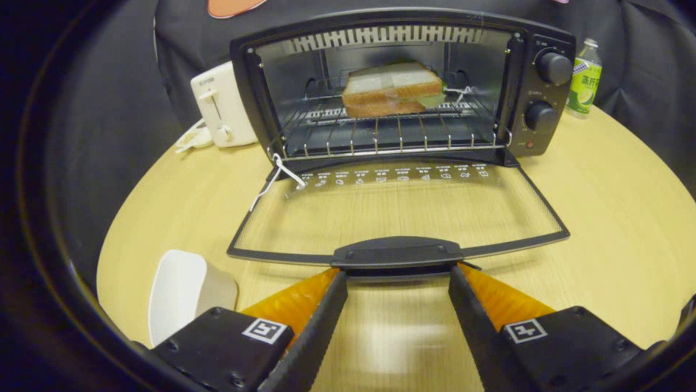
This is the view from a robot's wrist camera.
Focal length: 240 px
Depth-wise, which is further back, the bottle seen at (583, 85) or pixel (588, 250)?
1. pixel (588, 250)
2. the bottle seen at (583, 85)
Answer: 2
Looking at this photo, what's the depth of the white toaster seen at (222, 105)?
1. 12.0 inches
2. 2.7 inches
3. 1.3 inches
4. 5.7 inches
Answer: 1
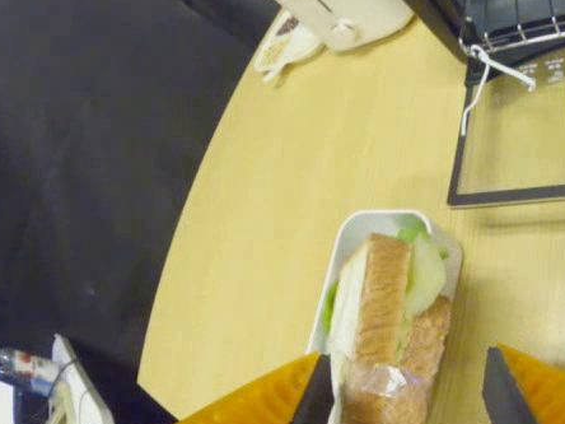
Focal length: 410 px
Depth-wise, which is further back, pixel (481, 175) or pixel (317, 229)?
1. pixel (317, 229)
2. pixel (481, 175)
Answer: 1
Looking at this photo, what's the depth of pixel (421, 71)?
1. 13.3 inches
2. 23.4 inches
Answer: 1
